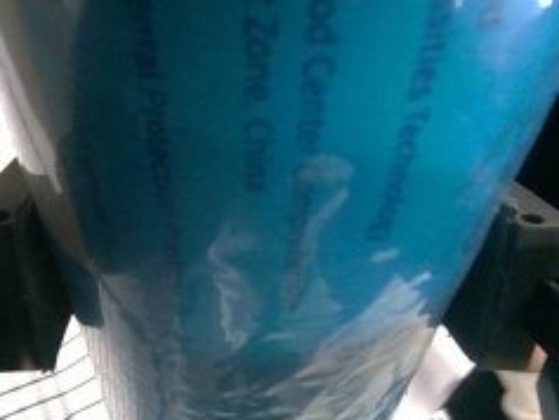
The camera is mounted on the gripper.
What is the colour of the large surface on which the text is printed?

The surface is blue.

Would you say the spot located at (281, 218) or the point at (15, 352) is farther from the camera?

the point at (15, 352)

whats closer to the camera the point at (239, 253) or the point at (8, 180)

the point at (239, 253)

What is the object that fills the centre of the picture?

A shiny package with printed text

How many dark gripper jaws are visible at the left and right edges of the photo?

There are two dark gripper jaws visible.

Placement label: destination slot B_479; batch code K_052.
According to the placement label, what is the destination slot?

Slot B_479

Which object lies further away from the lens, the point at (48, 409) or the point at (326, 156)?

the point at (48, 409)

